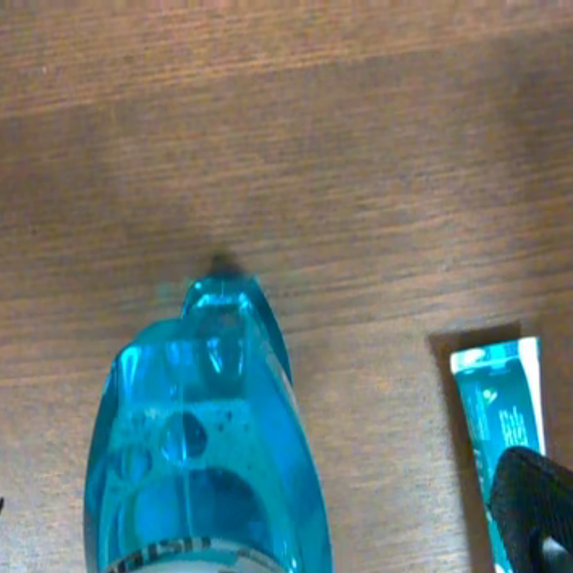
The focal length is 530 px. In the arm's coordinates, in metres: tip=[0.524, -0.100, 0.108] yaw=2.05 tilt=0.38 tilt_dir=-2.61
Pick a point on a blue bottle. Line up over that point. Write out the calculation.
Blue bottle: pixel (206, 512)
Going straight down, the gripper lands at: (244, 478)
Error right in the image: about -0.004 m
Error up in the image: about 0.008 m (measured in the arm's xy plane; from this camera angle, the point appears below the landing spot)
Image right, in the arm's axes = (cos(yaw), sin(yaw)) = (cos(2.05), sin(2.05)) = (-0.461, 0.887)
Image up, in the arm's axes = (-sin(yaw), cos(yaw)) = (-0.887, -0.461)
Move = error right * image right + error up * image up = -0.004 * (-0.461, 0.887) + 0.008 * (-0.887, -0.461) = (-0.005, -0.007) m
New position = tip + move = (0.524, -0.100) + (-0.005, -0.007) = (0.519, -0.107) m
Length of the move = sqrt((-0.005)^2 + (-0.007)^2) = 0.009 m
Lined up before the move (within 0.02 m)? 0.009 < 0.02, so yes
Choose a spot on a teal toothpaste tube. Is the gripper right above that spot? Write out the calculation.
Teal toothpaste tube: pixel (494, 369)
Going straight down, the gripper lands at: (244, 478)
Error right in the image: about 0.093 m
Error up in the image: about -0.003 m
Image right, in the arm's axes = (cos(yaw), sin(yaw)) = (cos(2.05), sin(2.05)) = (-0.461, 0.887)
Image up, in the arm's axes = (-sin(yaw), cos(yaw)) = (-0.887, -0.461)
Move = error right * image right + error up * image up = 0.093 * (-0.461, 0.887) + (-0.003) * (-0.887, -0.461) = (-0.040, 0.084) m
New position = tip + move = (0.524, -0.100) + (-0.040, 0.084) = (0.484, -0.016) m
Length of the move = sqrt((-0.040)^2 + 0.084^2) = 0.093 m
Lined up (within 0.02 m)? 0.093 >= 0.02, so no
